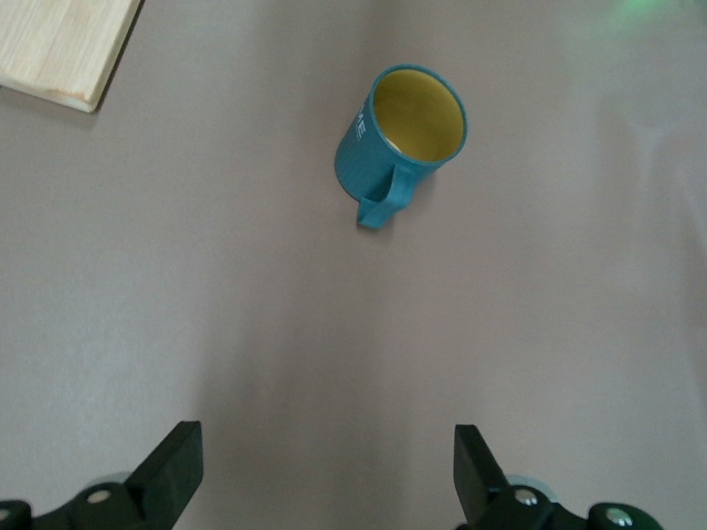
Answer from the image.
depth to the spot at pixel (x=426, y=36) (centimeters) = 46
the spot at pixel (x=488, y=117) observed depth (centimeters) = 46
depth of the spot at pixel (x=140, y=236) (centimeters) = 31
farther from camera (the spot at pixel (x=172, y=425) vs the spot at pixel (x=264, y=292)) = spot at pixel (x=264, y=292)
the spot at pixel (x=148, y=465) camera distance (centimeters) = 12
